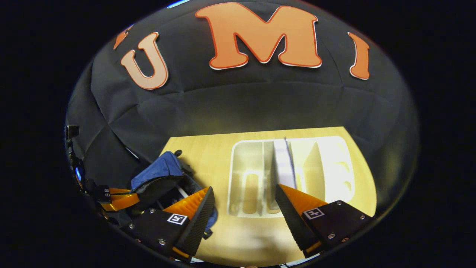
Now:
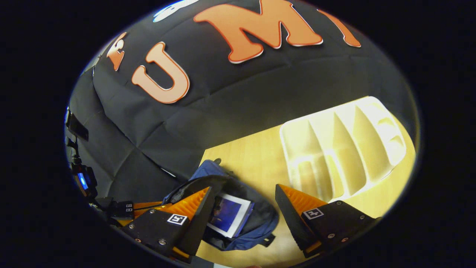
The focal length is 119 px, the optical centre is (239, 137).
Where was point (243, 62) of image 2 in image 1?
[222, 70]
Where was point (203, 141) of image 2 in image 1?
[170, 130]
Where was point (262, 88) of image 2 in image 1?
[234, 97]
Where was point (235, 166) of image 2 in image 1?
[193, 160]
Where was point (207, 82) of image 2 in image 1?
[184, 80]
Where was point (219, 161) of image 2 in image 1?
[180, 153]
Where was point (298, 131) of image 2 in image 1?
[249, 149]
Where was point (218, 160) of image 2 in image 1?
[179, 151]
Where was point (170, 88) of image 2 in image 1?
[150, 77]
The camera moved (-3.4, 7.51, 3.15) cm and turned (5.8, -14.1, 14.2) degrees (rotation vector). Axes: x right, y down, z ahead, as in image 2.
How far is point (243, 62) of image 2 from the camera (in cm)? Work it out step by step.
Match in image 1: (222, 70)
Lens distortion: too large to triangulate
Depth by eye ≈ 31.6 cm
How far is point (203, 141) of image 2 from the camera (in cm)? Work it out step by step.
Match in image 1: (170, 130)
Lens distortion: too large to triangulate
Depth by eye ≈ 59.1 cm
